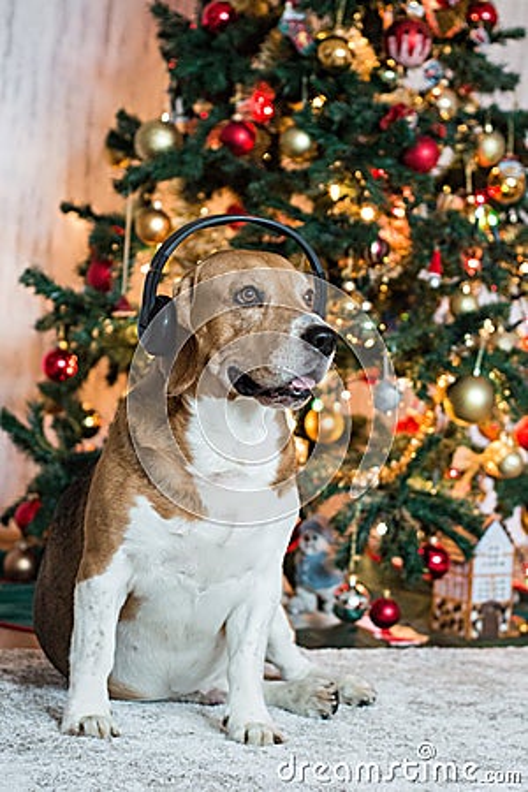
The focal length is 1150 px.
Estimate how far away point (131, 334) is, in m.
3.013
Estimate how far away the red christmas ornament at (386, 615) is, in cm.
270.5
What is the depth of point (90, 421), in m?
3.215
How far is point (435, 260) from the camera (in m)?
2.936
